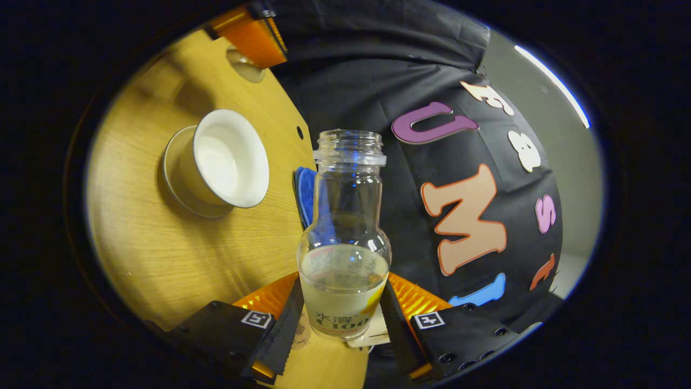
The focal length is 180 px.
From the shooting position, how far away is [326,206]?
0.305ft

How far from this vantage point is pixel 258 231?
206 millimetres

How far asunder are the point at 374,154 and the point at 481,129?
2.730 ft

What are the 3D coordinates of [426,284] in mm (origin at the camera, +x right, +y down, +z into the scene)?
(270, 324, 467)

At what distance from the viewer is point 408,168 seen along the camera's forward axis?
0.571m

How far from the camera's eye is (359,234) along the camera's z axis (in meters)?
0.092

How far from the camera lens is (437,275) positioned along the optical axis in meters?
0.467

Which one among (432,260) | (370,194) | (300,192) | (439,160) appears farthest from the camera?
(439,160)

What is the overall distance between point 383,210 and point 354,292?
0.491 metres

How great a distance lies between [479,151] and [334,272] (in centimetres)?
76.4

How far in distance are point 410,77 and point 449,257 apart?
0.853 m

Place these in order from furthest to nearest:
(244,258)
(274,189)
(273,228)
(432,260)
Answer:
(432,260) → (274,189) → (273,228) → (244,258)

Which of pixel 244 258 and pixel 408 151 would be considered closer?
pixel 244 258

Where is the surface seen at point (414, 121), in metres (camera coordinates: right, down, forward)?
(0.276, -0.354, 0.589)

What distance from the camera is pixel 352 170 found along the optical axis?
8.6 cm

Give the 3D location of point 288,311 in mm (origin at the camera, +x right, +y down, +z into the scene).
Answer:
(-33, 74, 76)

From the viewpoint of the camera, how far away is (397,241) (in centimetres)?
52.5

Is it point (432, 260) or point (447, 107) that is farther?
point (447, 107)

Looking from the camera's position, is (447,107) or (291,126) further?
(447,107)

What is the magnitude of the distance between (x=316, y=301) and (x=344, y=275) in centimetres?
3.4

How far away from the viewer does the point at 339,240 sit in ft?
0.298

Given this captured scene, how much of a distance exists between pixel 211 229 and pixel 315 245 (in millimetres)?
120

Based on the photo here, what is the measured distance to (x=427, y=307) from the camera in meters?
0.076
